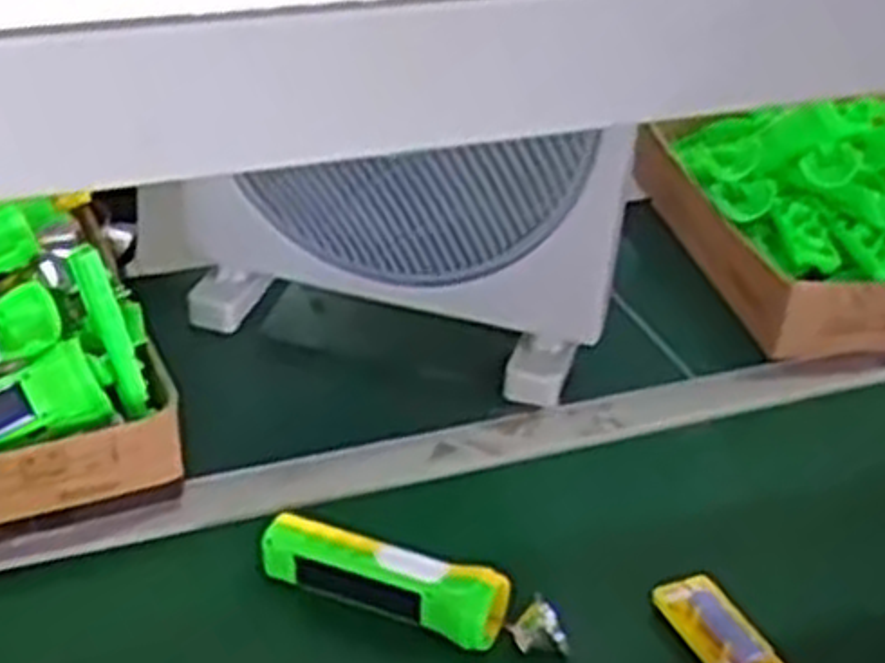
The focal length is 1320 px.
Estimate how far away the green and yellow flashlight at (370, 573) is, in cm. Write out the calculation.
Endpoints: (260, 546), (508, 616)
Physical size ~ 17.0 cm
Size in the image = sqrt((508 - 260)**2 + (616 - 546)**2) = 258 px
Depth = focal length * physical size / size in the image = 1320 * 17.0 / 258 = 87.0 cm
